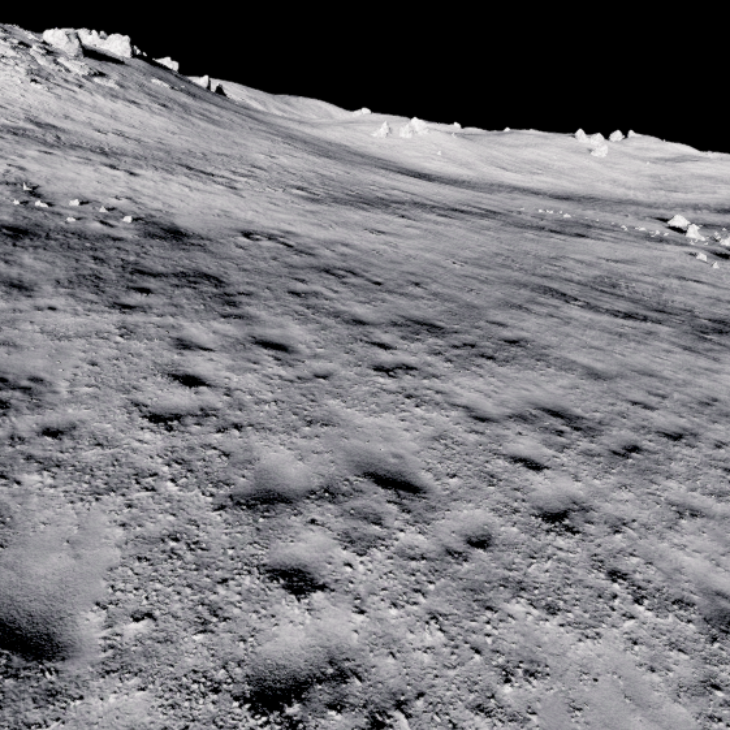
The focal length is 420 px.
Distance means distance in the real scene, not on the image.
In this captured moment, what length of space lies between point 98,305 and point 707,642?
37.4 ft

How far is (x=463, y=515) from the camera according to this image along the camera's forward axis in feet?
18.1

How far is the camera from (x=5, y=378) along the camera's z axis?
6.59 metres

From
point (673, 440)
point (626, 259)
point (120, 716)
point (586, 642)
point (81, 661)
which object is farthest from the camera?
point (626, 259)

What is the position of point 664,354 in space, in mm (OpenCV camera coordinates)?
(8507, -293, 11582)

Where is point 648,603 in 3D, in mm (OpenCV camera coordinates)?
(3354, 2811, 4781)

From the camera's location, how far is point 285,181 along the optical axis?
26.3 meters

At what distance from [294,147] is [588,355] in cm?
3922

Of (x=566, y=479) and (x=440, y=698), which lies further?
(x=566, y=479)

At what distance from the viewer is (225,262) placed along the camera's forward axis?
12589 mm

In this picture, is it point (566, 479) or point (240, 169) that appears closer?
point (566, 479)

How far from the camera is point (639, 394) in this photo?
9.27 metres

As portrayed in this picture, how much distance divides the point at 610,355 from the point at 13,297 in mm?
14003

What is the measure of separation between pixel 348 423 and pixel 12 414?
15.6 ft

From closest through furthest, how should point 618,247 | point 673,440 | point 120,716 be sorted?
point 120,716
point 673,440
point 618,247

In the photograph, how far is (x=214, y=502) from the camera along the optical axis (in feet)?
16.9

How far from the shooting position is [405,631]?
4132mm

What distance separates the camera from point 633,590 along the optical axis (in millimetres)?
4903

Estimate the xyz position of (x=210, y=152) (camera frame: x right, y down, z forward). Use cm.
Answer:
(-1077, -1481, 2964)

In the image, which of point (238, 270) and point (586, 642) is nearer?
point (586, 642)

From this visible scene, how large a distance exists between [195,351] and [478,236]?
1767 centimetres

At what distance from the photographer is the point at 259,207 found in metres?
19.6

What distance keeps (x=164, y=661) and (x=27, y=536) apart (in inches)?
83.2
